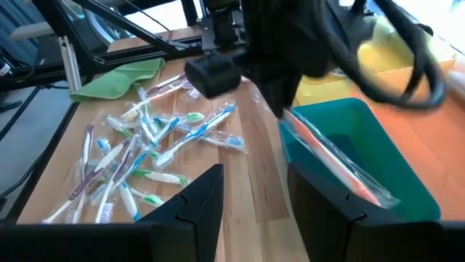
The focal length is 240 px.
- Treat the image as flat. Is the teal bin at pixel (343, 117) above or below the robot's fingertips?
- Above.
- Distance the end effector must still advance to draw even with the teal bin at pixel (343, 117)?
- 9.6 inches.
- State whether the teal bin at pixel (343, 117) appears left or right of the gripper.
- Right.
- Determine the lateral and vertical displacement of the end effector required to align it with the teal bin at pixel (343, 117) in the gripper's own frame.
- 5.9 inches right / 2.0 inches down.
